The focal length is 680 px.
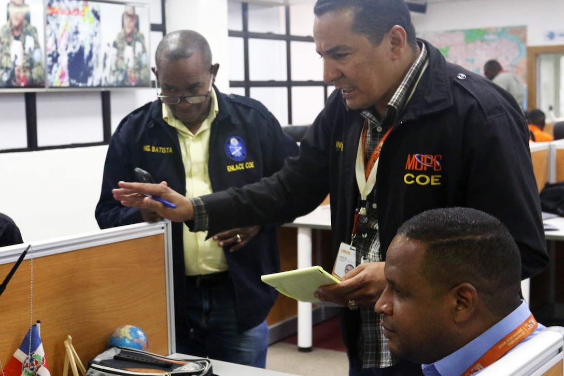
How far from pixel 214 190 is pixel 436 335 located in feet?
3.60

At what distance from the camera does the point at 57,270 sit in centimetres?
167

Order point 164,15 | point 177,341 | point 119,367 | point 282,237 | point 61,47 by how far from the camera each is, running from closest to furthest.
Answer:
point 119,367 → point 177,341 → point 282,237 → point 61,47 → point 164,15

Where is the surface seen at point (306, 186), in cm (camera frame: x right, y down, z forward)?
(7, 0, 200)

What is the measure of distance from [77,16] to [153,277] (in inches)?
167

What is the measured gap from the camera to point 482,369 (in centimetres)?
111

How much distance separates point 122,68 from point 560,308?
4052 mm

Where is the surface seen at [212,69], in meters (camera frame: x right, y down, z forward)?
(-0.22, -0.38, 2.20)

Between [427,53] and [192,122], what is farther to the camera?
[192,122]

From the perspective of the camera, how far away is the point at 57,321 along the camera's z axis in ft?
5.48

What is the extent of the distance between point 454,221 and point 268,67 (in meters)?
8.04

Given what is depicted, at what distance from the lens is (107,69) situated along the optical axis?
5.91 metres

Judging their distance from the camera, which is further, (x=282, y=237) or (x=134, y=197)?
(x=282, y=237)

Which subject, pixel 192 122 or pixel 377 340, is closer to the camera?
pixel 377 340

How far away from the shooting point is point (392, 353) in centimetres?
128

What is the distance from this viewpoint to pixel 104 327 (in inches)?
70.6

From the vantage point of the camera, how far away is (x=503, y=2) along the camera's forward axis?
11016 millimetres

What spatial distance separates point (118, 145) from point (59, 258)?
23.7 inches

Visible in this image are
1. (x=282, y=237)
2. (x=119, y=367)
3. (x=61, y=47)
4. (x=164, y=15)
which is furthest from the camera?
(x=164, y=15)

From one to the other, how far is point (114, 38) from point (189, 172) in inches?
164

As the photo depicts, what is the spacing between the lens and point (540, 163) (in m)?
4.19

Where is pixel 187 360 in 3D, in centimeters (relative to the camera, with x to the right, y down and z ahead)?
(-25, 46, 184)

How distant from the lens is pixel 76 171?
5.60m
